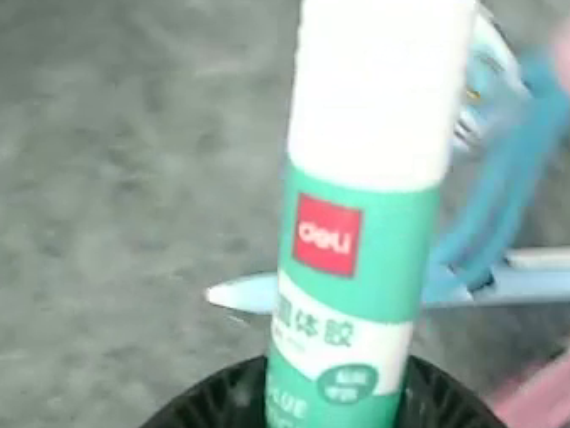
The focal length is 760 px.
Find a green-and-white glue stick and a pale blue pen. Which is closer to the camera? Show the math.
Green-and-white glue stick: pixel (383, 39), depth ~ 9.1 cm
Pale blue pen: pixel (564, 273), depth ~ 22.8 cm
Depths: 9.1 < 22.8
Closer: green-and-white glue stick
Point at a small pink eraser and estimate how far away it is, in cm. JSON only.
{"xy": [555, 391], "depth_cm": 22.6}
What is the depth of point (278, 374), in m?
0.12
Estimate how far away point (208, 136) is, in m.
0.21
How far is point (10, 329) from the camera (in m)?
0.21
